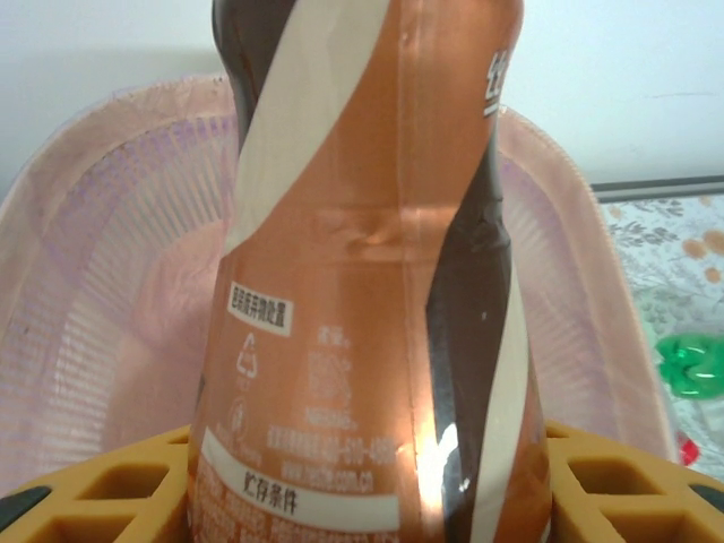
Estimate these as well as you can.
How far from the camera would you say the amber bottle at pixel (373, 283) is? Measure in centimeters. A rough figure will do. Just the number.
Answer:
6
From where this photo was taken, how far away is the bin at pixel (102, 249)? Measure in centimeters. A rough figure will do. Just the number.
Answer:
22
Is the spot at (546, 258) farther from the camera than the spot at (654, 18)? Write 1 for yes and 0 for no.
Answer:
0
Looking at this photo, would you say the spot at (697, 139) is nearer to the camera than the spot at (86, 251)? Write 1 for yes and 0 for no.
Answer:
0
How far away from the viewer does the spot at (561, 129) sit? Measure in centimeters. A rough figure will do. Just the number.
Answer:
53
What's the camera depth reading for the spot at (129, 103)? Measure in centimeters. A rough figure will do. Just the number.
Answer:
20
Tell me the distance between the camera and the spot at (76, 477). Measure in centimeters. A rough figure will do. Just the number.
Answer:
7
